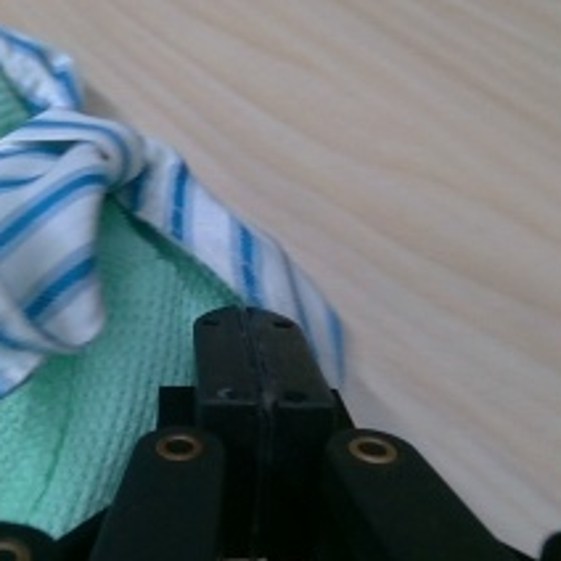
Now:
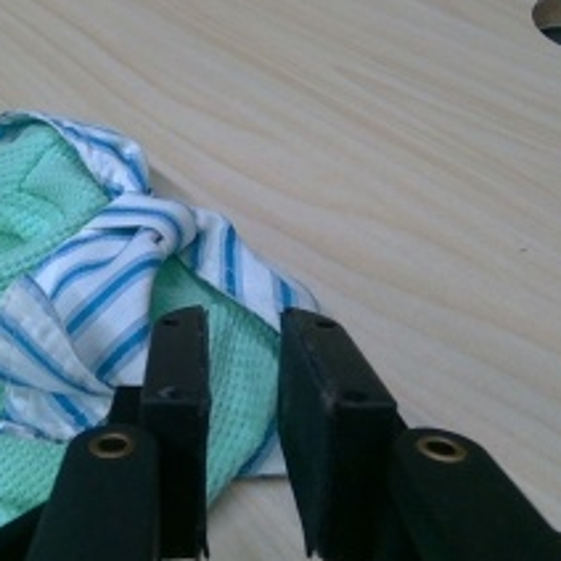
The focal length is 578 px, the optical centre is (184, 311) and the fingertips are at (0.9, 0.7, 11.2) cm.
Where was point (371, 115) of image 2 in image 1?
[440, 48]
